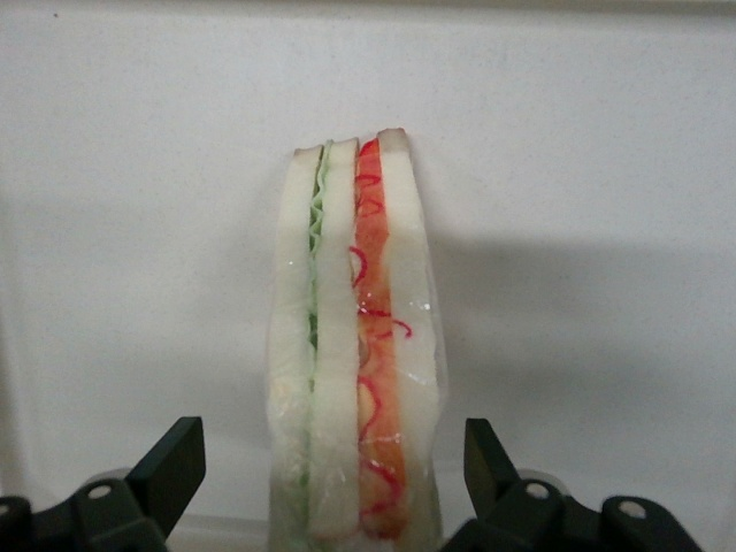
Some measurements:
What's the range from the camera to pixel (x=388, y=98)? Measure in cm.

The depth is 17.8 cm.

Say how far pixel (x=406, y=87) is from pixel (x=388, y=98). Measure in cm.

Around 0.8 cm, point to point.

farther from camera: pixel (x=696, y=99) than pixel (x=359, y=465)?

Yes.

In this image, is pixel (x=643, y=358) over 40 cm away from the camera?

No.

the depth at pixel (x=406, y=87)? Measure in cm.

17.7 cm, roughly.

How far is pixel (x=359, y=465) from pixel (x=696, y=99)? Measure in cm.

approx 18.3 cm

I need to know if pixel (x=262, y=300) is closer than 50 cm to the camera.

Yes.

